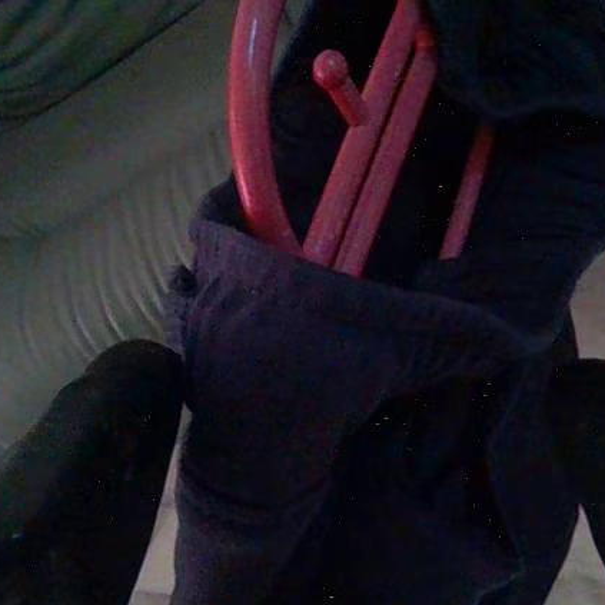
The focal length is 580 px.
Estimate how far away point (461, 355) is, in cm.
8.9
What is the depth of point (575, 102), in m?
0.11
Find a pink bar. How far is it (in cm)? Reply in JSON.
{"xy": [474, 175], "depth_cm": 11.2}
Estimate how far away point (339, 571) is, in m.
0.12
